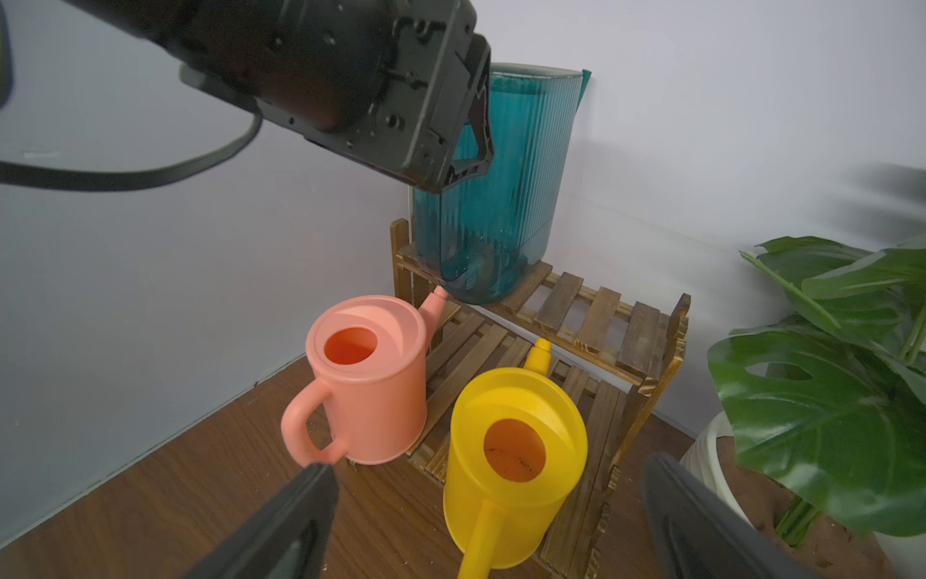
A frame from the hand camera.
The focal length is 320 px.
[request] In the image from the wrist camera, what shift lines the gripper up on the yellow can @ <501, 511>?
[reply] Move 14 millimeters to the right and 104 millimeters down to align with the yellow can @ <501, 511>.
[request] How far should the end effector advance along its axis to be level with the pink can @ <371, 400>?
[reply] The pink can @ <371, 400> is 136 millimeters ahead.
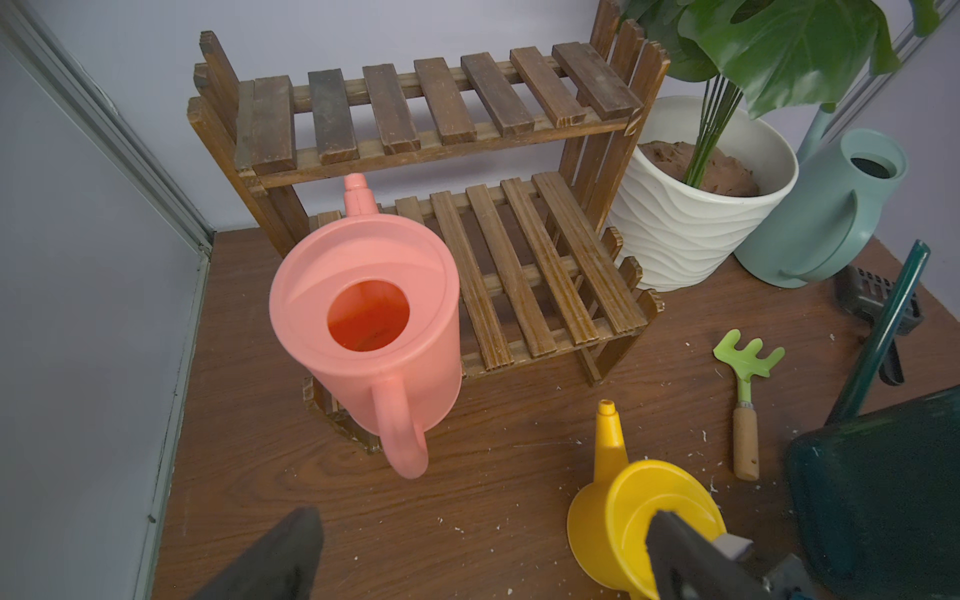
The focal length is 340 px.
[request] In the image from the wrist camera, what shift lines the gripper up on the pink can?
[reply] Move 64 millimeters to the left and 3 millimeters up to align with the pink can.
[request] How far should the end effector advance along its axis to be level with the pink can?
[reply] The pink can is 104 millimeters ahead.
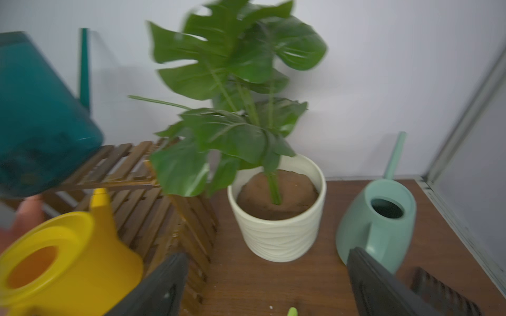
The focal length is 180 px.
[request] How far should the end effector advance along its axis to be level with the white plant pot @ <276, 235>?
[reply] The white plant pot @ <276, 235> is 175 millimeters ahead.
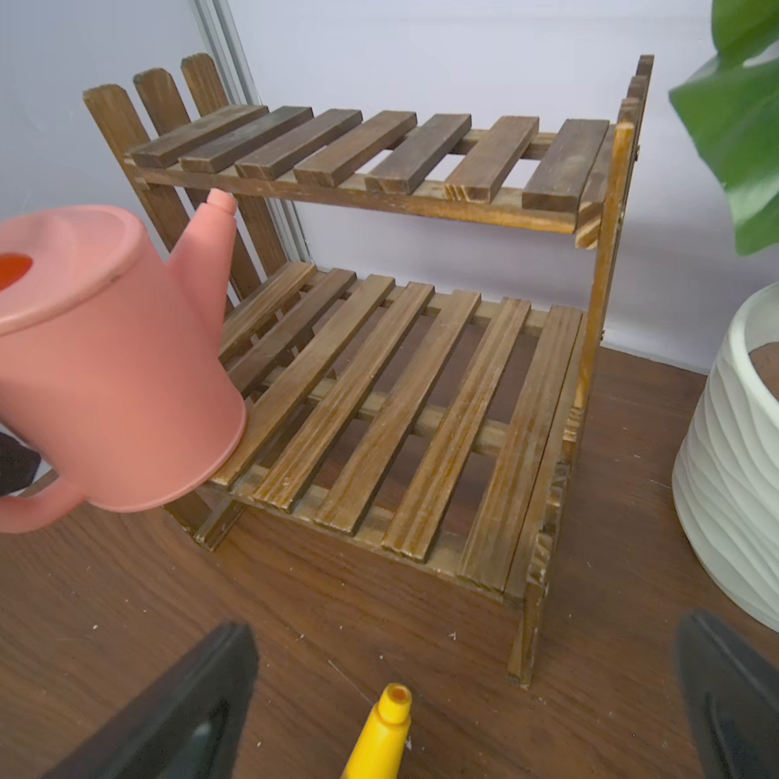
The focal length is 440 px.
[request] How far should the end effector advance along its axis to be level with the pink container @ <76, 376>?
[reply] The pink container is 112 millimeters ahead.
